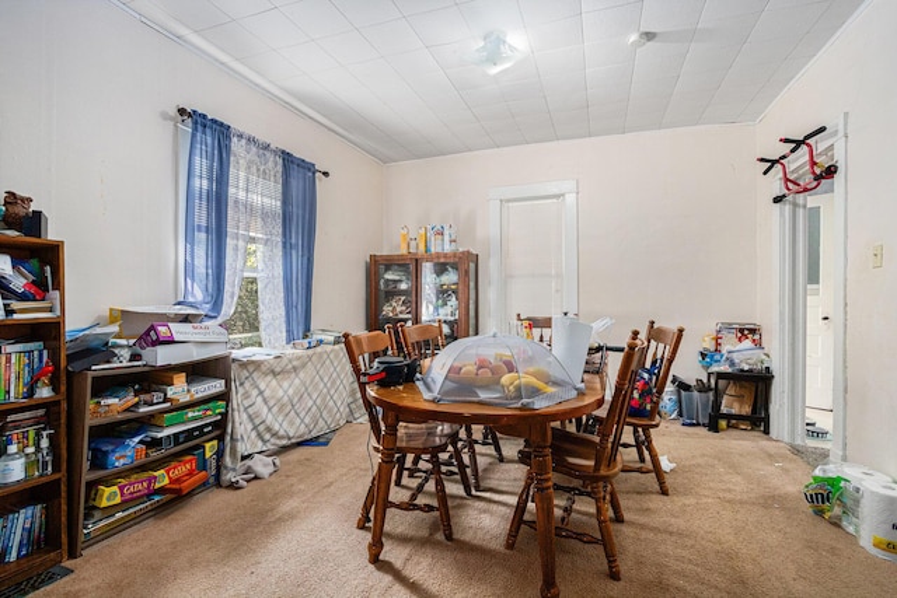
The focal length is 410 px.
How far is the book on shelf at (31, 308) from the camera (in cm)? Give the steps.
Opposite edges: (4, 307), (52, 307)
Actual size ≈ 18.9 cm
Apparent size = 52 - 4 = 48 px
Distance = focal length × actual size / apparent size = 410 × 18.9 / 48 = 161.4 cm
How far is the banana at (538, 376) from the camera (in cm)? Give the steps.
Opposite edges: (524, 370), (549, 381)
Actual size ≈ 10.2 cm
Apparent size = √((549 - 524)² + (381 - 370)²) = 27 px
Distance = focal length × actual size / apparent size = 410 × 10.2 / 27 = 154.9 cm
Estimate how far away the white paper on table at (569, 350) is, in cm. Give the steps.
Opposite edges: (588, 323), (576, 385)
Actual size ≈ 26.1 cm
Apparent size = √((588 - 576)² + (385 - 323)²) = 63 px
Distance = focal length × actual size / apparent size = 410 × 26.1 / 63 = 169.9 cm
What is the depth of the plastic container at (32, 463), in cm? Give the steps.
Opposite edges: (33, 451), (33, 477)
Actual size ≈ 10.4 cm
Apparent size = 477 - 451 = 26 px
Distance = focal length × actual size / apparent size = 410 × 10.4 / 26 = 164.0 cm
